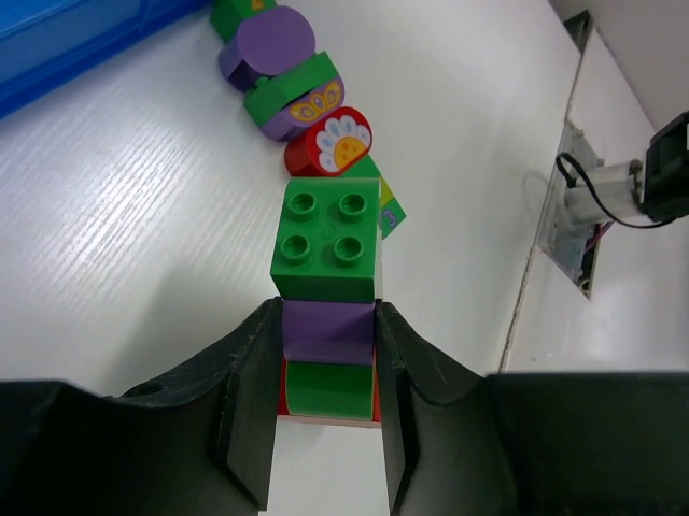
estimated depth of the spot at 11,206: 0.210 m.
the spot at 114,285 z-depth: 0.233 m.
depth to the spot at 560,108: 0.557 m.
